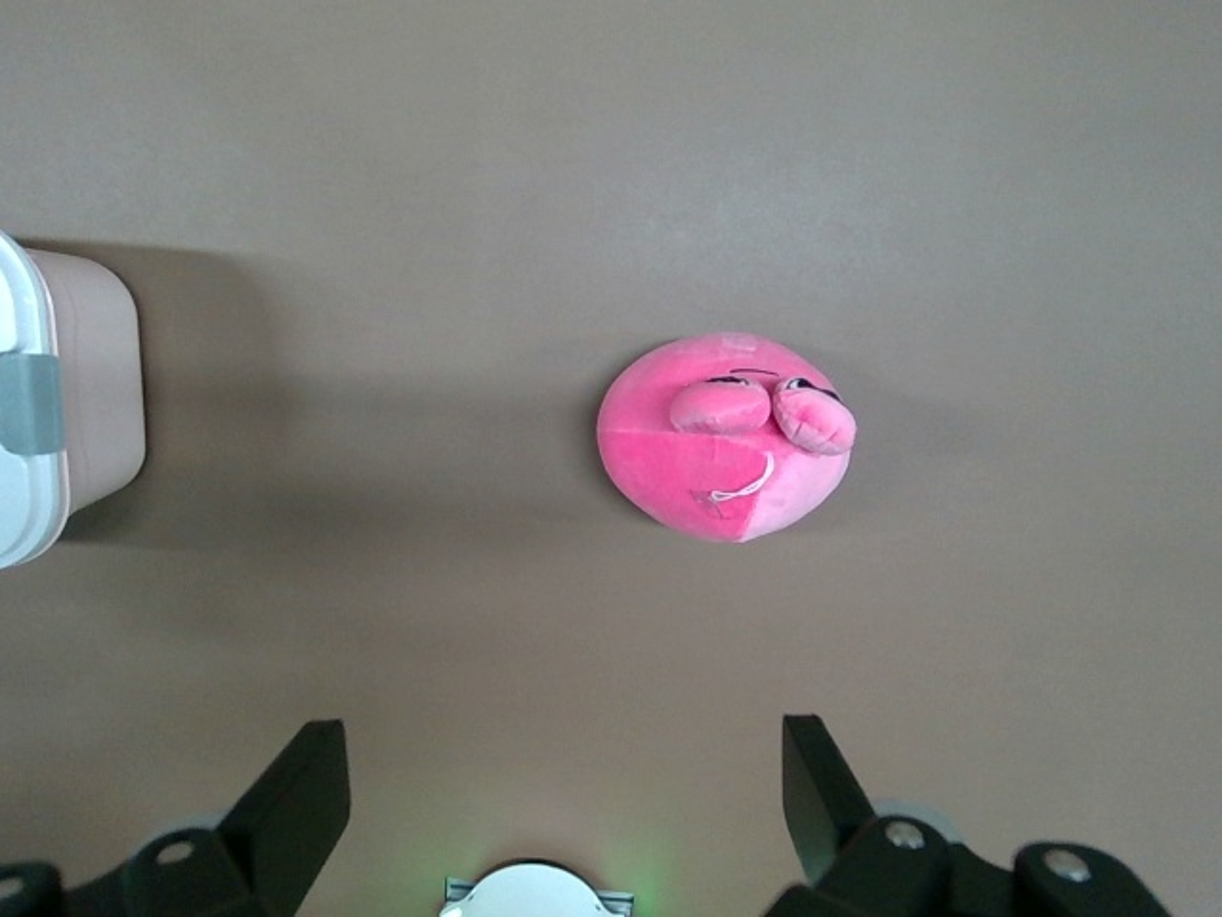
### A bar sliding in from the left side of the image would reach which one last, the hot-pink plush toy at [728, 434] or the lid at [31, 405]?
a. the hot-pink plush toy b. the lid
a. the hot-pink plush toy

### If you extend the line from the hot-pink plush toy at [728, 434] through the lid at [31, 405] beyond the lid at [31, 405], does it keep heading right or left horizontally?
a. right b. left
b. left

